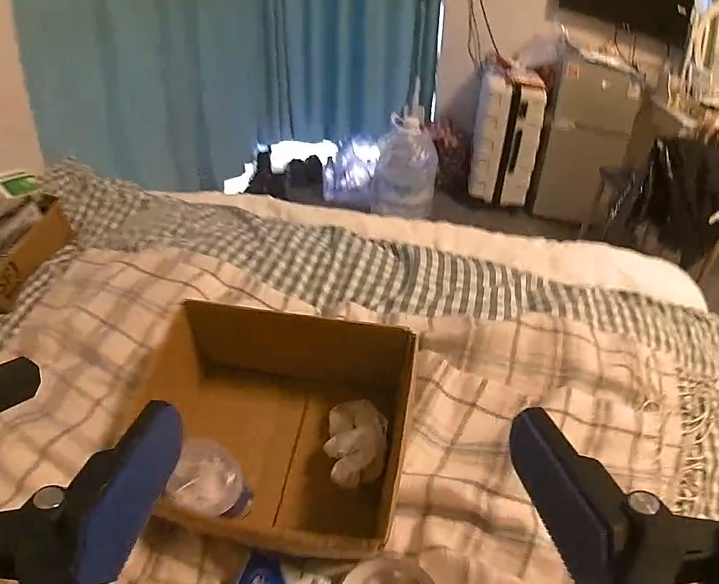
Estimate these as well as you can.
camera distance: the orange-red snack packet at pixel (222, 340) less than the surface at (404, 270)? Not visible.
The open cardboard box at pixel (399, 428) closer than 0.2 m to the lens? No.
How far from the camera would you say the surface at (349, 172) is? About 2.021 m.
